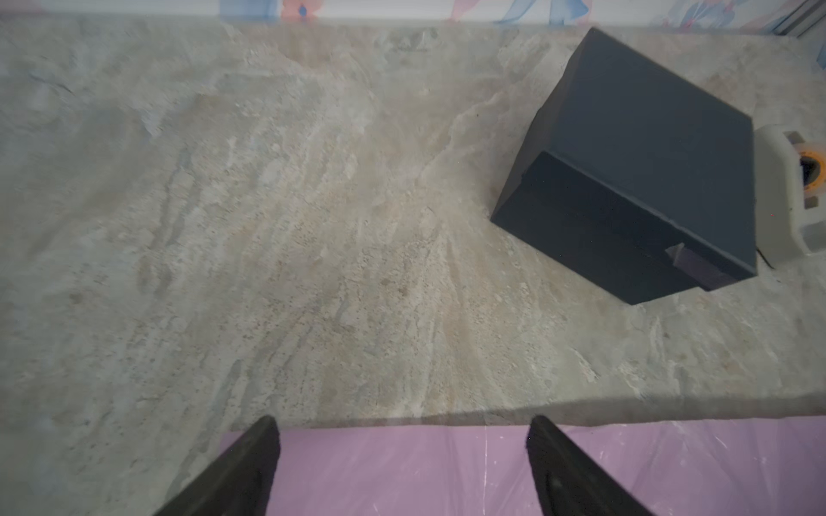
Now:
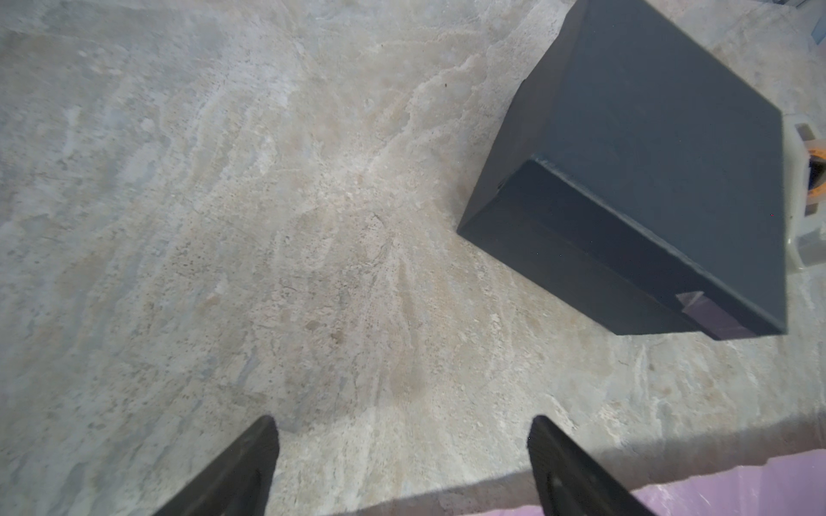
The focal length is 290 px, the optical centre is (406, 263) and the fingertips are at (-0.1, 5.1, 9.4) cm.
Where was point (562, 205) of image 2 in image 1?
[569, 184]
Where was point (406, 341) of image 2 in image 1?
[454, 298]
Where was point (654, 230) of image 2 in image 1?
[640, 197]
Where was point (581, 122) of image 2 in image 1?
[580, 128]
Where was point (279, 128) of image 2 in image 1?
[359, 148]
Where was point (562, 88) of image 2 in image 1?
[564, 107]
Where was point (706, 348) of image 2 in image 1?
[720, 323]
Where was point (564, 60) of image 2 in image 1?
[566, 89]
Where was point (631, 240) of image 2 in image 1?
[622, 206]
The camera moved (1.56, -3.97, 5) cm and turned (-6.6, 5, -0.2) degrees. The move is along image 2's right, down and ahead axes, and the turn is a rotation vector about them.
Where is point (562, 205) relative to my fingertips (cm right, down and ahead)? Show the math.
Same point in image 1: (569, 184)
Lens distortion: small, but non-square pixels can throw off triangulation
Estimated depth ≈ 11.8 cm
Right of the camera ≈ 6.4 cm
Down from the camera ≈ -2.2 cm
Offset = (right, down, depth) - fingertips = (6.4, -2.2, 11.8) - (-0.1, 5.1, 9.4) = (6.5, -7.3, 2.4) cm
Would the fingertips close on that exact spot? no
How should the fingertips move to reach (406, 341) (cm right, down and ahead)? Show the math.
Same point in image 1: (454, 298)
Lens distortion: small
With the camera's turn undone = (454, 298) rotated by (6.6, -5, 0.2) degrees = (428, 264)
Shift in y = 264 - 341 = -77 px
Pixels from centre = 264 - 263 = 1 px
Depth = (focal length * move down - pixels from centre * move ahead) / shift = (290 * (-3.97) - 1 * 5) / (-77) = (-1151.3 - 5) / (-77) = -1156.3 / (-77) = 15.0 cm
Right of the camera ≈ 0.0 cm
Down from the camera ≈ 3.8 cm
Offset = (right, down, depth) - fingertips = (0.0, 3.8, 15.0) - (-0.1, 5.1, 9.4) = (0.1, -1.3, 5.6) cm
Would the fingertips close on that exact spot? no
